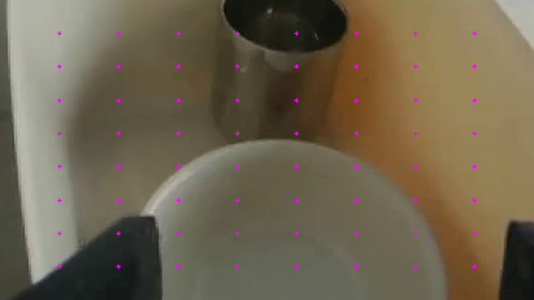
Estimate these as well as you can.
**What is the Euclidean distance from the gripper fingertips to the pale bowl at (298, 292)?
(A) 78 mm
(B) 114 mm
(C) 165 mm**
(C)

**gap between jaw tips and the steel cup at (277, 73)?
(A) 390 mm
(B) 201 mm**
(B)

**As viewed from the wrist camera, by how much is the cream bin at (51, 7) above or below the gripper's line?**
13 mm up

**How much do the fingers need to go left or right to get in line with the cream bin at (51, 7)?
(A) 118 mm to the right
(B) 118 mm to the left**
(B)

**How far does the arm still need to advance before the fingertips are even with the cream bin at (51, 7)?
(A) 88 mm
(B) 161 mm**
(B)

